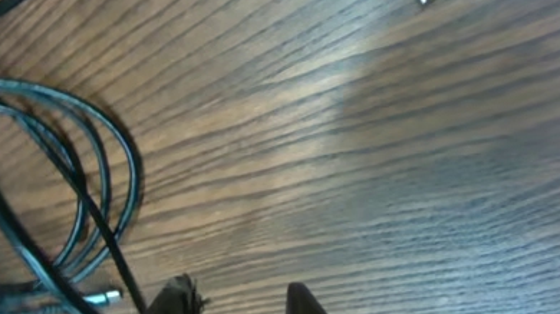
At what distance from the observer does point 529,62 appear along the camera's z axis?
0.161m

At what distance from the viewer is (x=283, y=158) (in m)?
0.200

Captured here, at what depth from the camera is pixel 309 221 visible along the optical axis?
0.206 m

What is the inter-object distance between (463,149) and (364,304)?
0.265 feet

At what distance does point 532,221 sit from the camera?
17.7 centimetres

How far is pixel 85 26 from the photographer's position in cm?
21.1

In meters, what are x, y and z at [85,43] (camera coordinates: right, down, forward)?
(-0.093, -0.054, 0.214)

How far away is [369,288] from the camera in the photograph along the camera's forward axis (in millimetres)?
206

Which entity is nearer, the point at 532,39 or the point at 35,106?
the point at 532,39

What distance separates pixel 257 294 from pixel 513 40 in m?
0.153

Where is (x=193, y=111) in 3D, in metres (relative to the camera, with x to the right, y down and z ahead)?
(-0.039, -0.021, 0.207)

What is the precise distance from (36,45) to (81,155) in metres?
0.060

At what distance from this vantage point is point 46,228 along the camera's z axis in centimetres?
25.9

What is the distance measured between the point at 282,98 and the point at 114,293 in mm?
150

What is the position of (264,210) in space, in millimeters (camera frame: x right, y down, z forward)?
(-7, 24, 211)

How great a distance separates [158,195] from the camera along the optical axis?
0.228 meters

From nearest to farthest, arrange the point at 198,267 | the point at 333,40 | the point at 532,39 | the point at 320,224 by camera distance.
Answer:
1. the point at 532,39
2. the point at 333,40
3. the point at 320,224
4. the point at 198,267

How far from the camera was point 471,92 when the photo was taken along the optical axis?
0.170 m

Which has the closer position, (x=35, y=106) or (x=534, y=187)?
(x=534, y=187)

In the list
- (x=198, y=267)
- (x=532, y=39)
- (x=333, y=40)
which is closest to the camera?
(x=532, y=39)

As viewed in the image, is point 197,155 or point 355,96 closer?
point 355,96

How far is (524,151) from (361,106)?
59 mm
